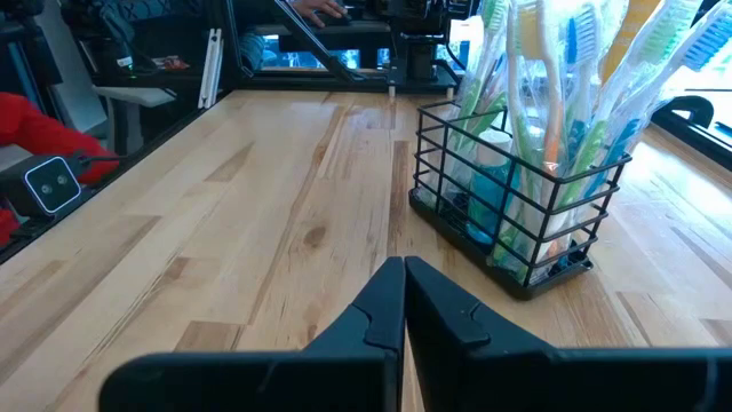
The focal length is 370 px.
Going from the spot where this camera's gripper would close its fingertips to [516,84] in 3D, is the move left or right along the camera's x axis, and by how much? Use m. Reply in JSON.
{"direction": "right", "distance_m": 0.077}

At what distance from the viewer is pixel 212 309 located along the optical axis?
0.26 meters

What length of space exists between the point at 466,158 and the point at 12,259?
0.38 metres

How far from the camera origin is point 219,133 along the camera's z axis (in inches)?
20.44

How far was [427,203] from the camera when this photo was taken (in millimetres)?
356

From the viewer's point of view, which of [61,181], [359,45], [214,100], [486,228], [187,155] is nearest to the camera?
[486,228]

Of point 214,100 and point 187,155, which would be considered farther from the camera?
point 214,100

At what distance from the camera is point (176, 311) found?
0.26 meters

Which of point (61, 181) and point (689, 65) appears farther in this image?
point (61, 181)

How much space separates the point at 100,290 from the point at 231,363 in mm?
311

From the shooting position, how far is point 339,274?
0.29 m

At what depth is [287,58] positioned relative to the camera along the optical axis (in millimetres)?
809

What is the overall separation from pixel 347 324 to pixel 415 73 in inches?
26.87

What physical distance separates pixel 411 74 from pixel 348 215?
1.414ft

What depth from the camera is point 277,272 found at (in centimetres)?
29.1

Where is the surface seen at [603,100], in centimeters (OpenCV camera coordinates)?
(13.3, -6.0, 21.0)

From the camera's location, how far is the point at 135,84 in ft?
2.39

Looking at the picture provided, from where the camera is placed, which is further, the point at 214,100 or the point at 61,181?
the point at 214,100

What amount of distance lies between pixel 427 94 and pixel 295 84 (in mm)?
245

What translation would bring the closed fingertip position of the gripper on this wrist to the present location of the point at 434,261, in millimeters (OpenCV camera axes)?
(41, 28, 195)

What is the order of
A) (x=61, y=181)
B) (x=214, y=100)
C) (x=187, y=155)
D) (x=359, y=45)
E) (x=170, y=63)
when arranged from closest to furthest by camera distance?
(x=61, y=181)
(x=187, y=155)
(x=214, y=100)
(x=170, y=63)
(x=359, y=45)

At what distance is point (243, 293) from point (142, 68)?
694 mm

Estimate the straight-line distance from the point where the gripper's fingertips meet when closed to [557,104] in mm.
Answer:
156

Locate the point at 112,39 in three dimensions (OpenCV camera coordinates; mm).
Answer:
(-498, -319, 701)

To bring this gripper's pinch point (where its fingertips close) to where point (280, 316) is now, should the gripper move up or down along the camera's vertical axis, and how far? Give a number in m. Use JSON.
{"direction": "down", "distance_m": 0.059}

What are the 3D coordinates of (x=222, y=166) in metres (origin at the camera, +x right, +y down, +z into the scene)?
(-0.177, -0.046, 0.436)

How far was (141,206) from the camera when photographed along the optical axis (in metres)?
0.37
